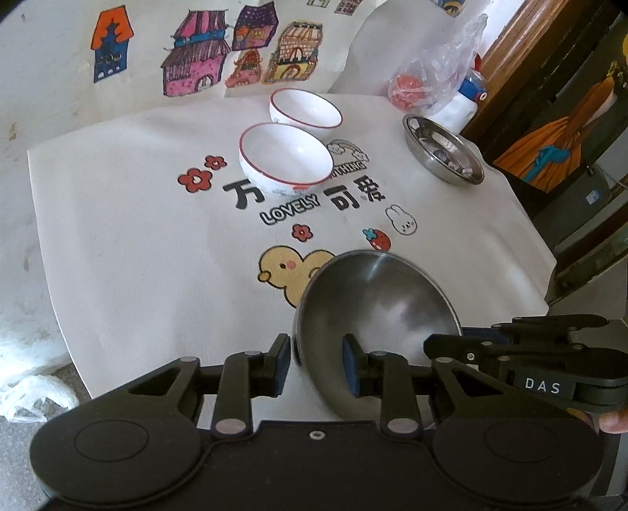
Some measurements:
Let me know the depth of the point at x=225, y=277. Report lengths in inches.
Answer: 8.2 in
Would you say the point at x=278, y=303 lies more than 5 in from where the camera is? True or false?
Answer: true
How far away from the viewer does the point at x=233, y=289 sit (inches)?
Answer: 8.1 in
